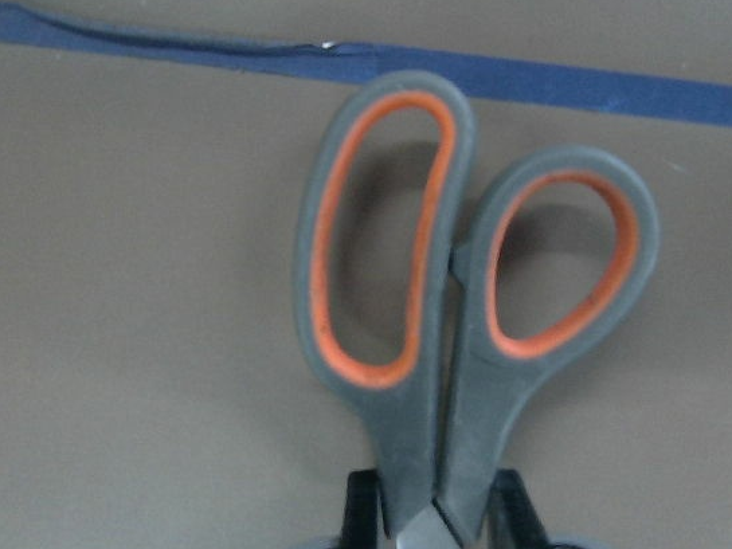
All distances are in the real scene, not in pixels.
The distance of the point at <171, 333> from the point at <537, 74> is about 4.4 inches.
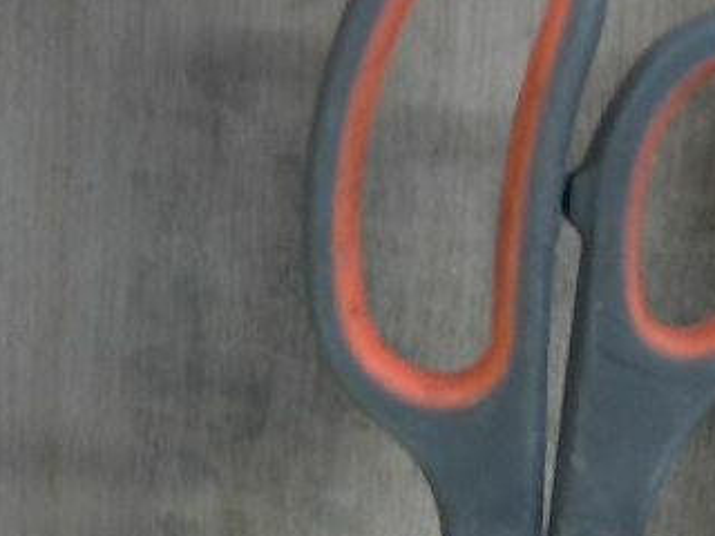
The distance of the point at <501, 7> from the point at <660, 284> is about 2.3 inches.
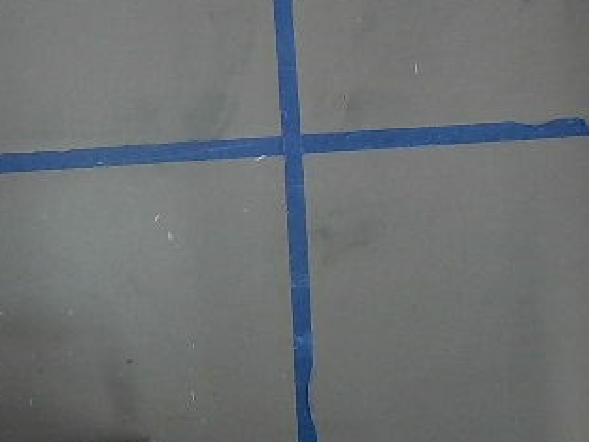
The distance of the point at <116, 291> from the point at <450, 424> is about 7.6 inches.
